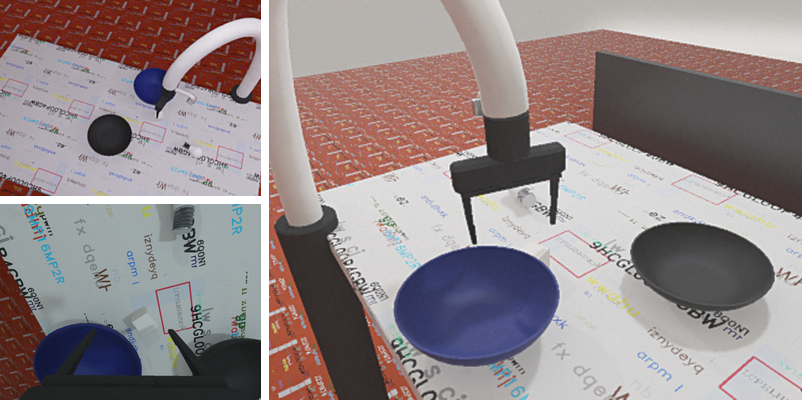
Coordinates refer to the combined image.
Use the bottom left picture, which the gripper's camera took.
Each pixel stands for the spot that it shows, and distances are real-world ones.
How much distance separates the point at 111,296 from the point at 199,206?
0.199 metres

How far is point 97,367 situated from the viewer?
0.238 meters

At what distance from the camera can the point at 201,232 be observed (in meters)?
0.170

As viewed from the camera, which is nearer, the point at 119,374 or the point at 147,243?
the point at 147,243

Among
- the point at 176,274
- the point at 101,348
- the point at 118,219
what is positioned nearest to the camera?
the point at 118,219

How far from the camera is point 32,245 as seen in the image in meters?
0.170

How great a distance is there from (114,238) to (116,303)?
0.368 feet

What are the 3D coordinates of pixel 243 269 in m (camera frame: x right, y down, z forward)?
(0.201, -0.057, 0.188)

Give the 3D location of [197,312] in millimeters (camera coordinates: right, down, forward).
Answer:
(133, 20, 210)

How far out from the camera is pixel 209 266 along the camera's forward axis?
7.29 inches

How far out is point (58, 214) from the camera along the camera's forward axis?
0.520 feet

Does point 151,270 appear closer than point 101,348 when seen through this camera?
Yes

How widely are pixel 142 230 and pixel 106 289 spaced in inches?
4.48

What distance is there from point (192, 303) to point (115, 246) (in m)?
0.176

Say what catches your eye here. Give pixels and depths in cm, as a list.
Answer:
- bulb [183, 214]: 13.5 cm
- bowl [96, 356]: 23.1 cm
- block [143, 321]: 17.8 cm

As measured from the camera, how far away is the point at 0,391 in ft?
3.936

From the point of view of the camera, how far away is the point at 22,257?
175 millimetres

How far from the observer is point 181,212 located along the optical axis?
0.137m
